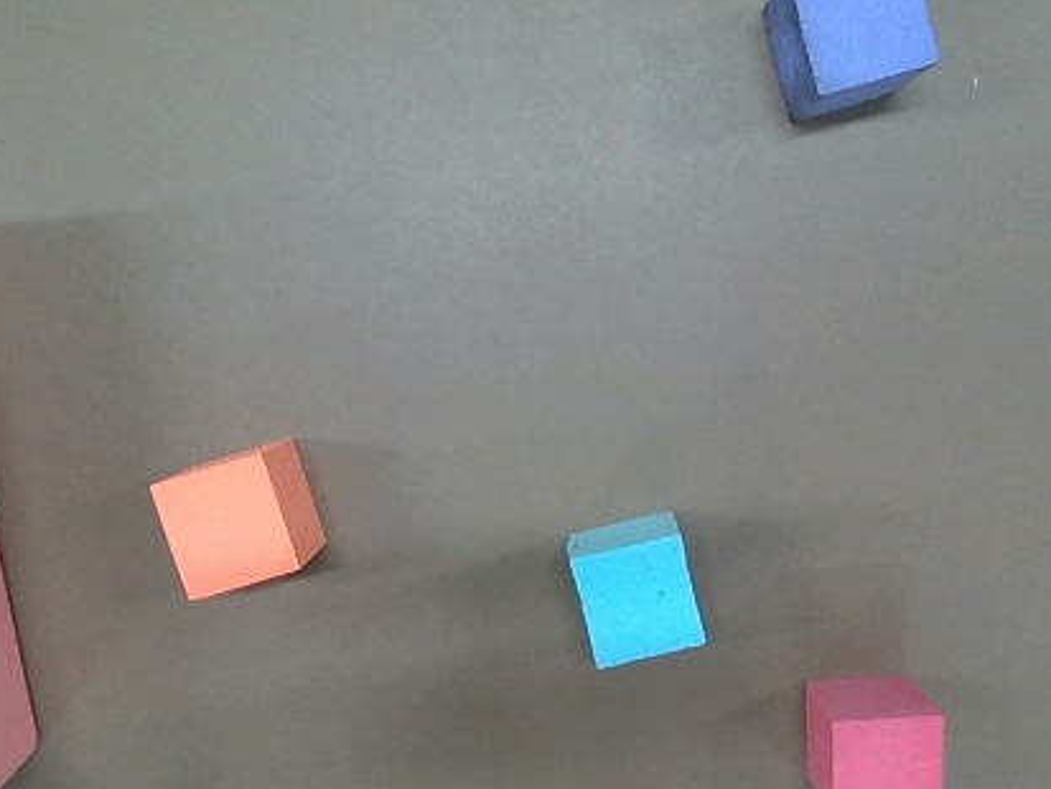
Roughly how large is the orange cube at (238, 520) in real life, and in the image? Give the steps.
Real size ≈ 7.4 cm
Edge pixels: (170, 543), (310, 498)
Apparent size = √((310 − 170)² + (543 − 498)²) = 147 px
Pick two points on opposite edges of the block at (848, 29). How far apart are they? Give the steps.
Real size ≈ 7.5 cm
Edge pixels: (772, 51), (926, 7)
Apparent size = √((926 − 772)² + (51 − 7)²) = 160 px
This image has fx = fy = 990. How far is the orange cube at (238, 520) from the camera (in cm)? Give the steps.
Distance = focal length × real size / apparent size = 990 × 7.4 / 147 = 49.8 cm
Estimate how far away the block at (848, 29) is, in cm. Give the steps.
Distance = focal length × real size / apparent size = 990 × 7.5 / 160 = 46.4 cm
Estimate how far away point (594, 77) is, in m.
0.514
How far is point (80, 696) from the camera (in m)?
0.568
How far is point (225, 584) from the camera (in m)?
0.495
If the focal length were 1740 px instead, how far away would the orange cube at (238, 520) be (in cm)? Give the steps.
Distance = focal length × real size / apparent size = 1740 × 7.4 / 147 = 87.6 cm
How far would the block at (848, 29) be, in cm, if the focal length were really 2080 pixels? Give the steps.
Distance = focal length × real size / apparent size = 2080 × 7.5 / 160 = 97.5 cm
